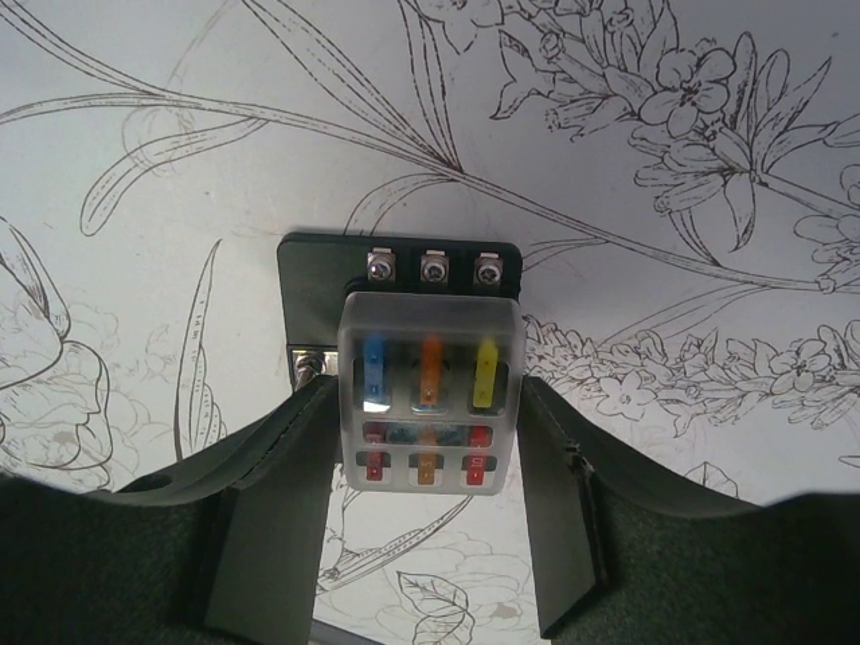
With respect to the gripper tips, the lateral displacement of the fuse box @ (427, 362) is 4 millimetres right.
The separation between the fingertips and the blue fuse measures 19 millimetres.
